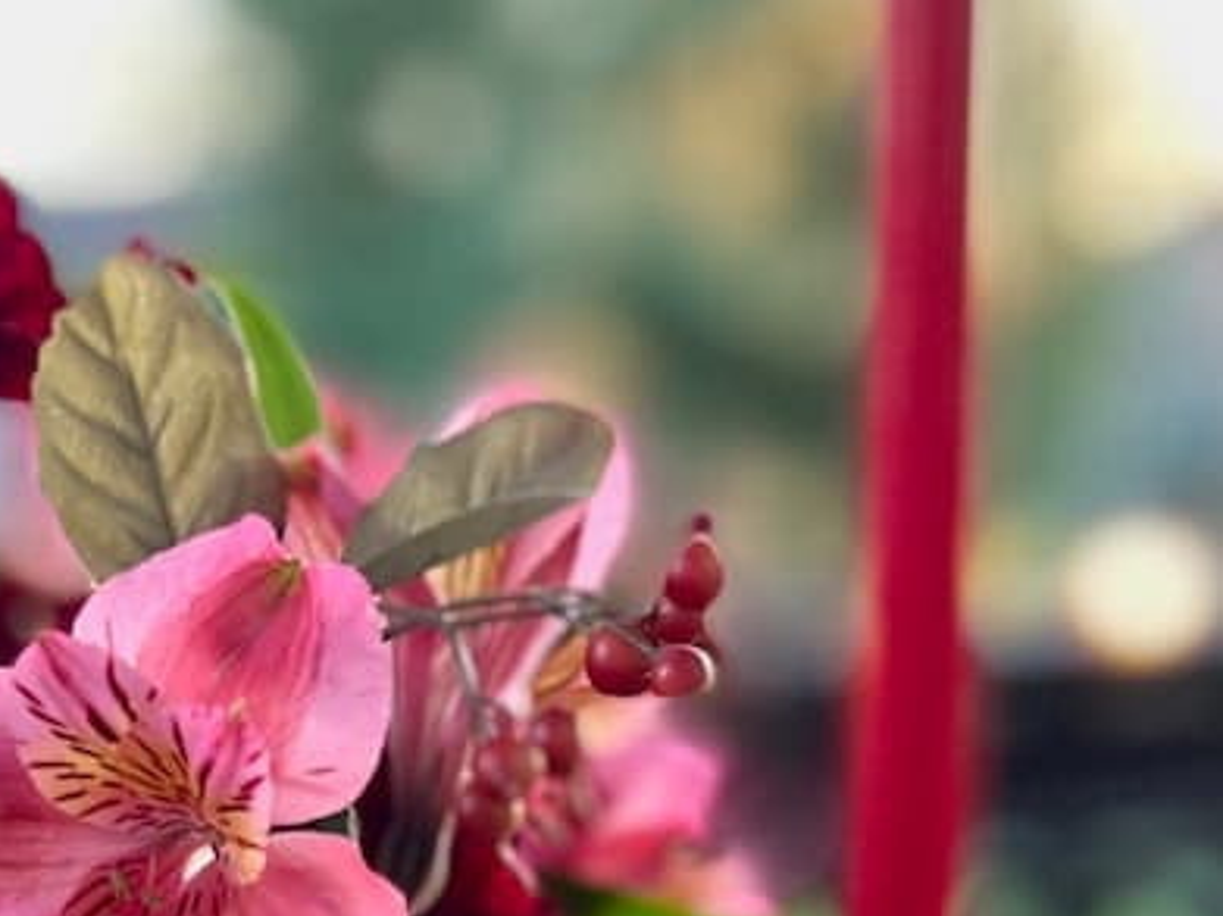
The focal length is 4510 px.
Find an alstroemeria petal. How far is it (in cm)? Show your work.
Position in the image: (261, 654)
Endpoints: (139, 564), (380, 748)
Apparent span = sqrt((380 - 139)^2 + (748 - 564)^2) = 303 px
Actual span ≈ 3.4 cm
Distance = focal length * actual span / apparent span = 4510 * 3.4 / 303 = 50.6 cm
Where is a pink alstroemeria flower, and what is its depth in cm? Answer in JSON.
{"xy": [173, 817], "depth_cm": 51.0}
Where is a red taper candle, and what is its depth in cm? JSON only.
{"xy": [911, 470], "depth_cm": 70.0}
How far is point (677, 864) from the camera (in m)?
0.698
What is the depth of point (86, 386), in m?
0.546
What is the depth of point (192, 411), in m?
0.549
